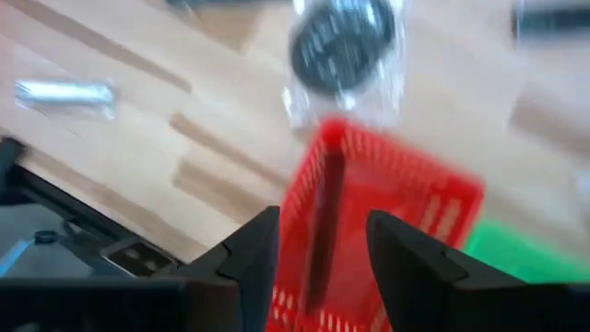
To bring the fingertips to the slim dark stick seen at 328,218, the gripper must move 1.7cm right, 7.2cm down and 12.4cm forward.
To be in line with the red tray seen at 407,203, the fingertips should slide 8.1cm right.
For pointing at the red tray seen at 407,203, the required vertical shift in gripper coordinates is down.
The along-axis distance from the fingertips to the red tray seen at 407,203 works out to 12.4cm.
